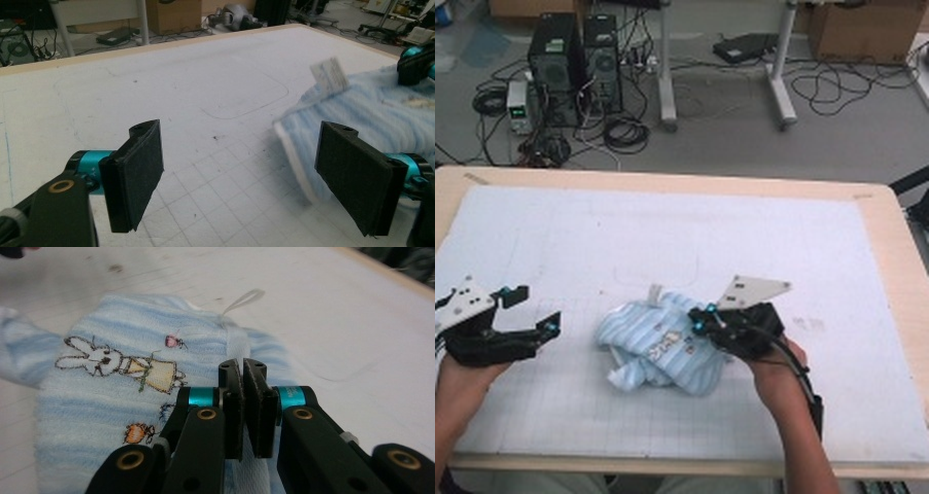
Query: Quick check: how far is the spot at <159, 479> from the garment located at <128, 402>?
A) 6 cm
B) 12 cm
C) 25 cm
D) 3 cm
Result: B
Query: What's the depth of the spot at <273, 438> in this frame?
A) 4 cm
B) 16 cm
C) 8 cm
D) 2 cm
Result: C
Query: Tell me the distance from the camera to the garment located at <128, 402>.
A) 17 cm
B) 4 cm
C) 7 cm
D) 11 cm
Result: A
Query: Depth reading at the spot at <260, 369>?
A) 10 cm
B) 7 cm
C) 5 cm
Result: A
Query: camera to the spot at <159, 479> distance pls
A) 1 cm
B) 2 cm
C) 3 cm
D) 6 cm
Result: D
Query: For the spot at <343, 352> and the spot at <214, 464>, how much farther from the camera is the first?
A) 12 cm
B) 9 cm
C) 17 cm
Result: C
